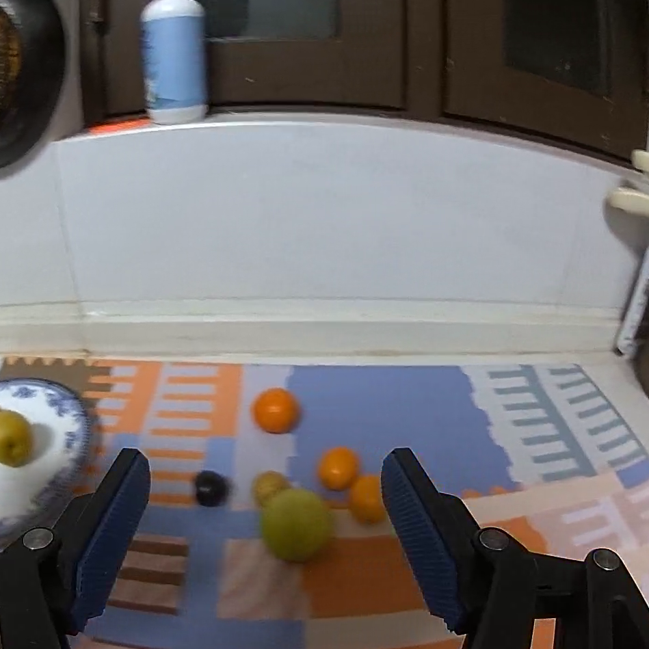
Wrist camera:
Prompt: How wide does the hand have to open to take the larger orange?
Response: around 1.7 in

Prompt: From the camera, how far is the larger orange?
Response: around 13.8 in

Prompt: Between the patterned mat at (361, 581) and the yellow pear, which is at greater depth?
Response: the yellow pear

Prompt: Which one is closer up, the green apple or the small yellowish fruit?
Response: the green apple

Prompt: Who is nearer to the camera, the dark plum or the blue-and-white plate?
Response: the dark plum

